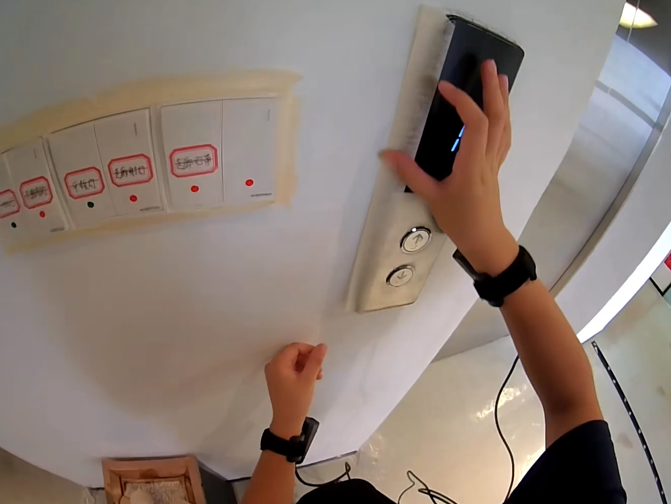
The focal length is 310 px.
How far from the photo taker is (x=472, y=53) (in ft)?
0.653

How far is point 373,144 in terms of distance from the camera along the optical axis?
0.237 meters

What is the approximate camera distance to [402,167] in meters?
0.240

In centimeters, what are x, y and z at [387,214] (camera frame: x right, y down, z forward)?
(4.7, -3.4, 28.2)

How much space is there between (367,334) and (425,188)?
281 mm

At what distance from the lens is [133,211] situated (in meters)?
0.198

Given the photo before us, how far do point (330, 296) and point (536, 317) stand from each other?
222 mm

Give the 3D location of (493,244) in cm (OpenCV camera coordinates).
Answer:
(12.6, -0.7, 22.9)

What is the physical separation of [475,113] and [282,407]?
1.205ft

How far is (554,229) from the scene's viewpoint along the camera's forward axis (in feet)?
4.220

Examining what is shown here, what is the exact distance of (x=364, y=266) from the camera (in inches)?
12.85

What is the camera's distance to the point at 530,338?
0.238 meters

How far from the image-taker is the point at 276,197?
236 mm

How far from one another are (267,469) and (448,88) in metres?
0.435

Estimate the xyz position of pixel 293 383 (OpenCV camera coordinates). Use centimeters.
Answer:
(-5.4, 15.9, 35.7)

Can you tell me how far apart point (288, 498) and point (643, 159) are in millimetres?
1903

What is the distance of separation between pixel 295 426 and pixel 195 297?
0.197m

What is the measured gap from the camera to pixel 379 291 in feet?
1.190
